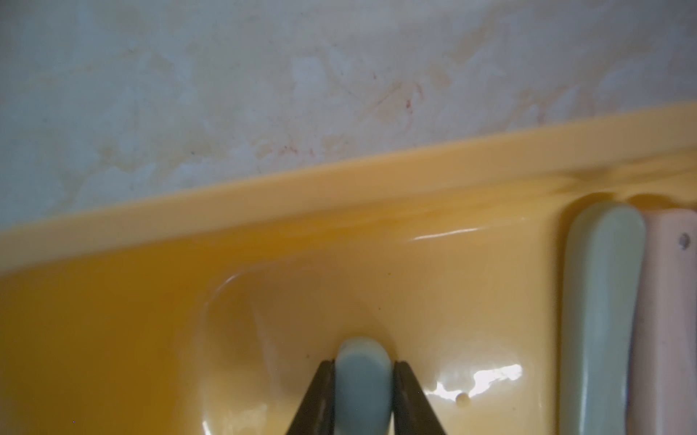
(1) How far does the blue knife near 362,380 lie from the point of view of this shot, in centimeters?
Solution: about 7.8 centimeters
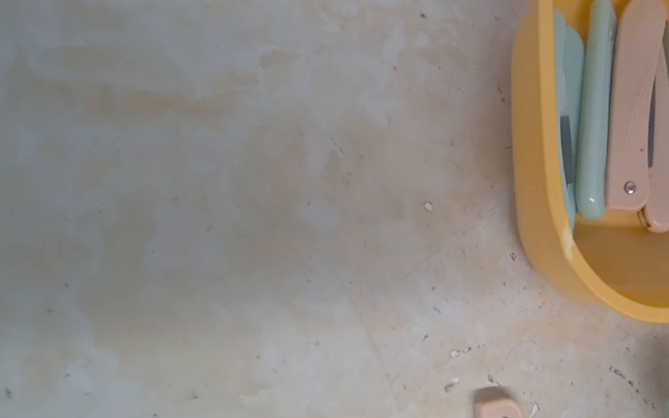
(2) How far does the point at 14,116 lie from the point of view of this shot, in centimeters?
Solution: about 23.4 centimeters
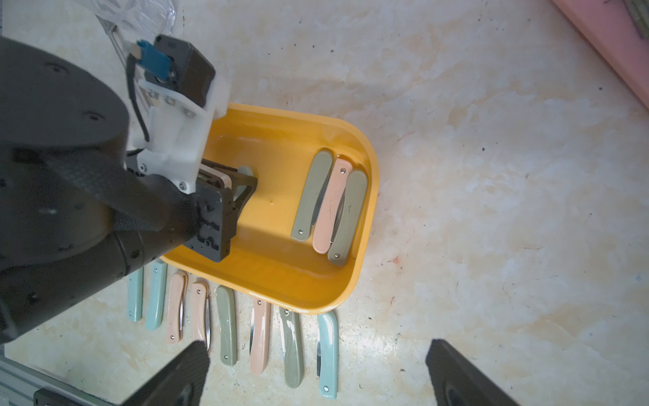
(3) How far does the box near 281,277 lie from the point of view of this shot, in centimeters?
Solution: about 24.5 centimeters
